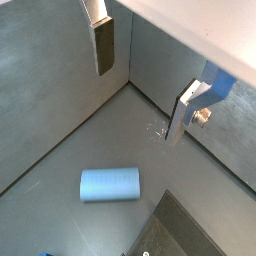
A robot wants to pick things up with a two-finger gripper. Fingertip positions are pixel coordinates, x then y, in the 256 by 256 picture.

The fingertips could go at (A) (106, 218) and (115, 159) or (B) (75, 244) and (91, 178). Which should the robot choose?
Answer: A

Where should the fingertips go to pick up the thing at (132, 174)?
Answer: [[110, 210], [111, 167]]

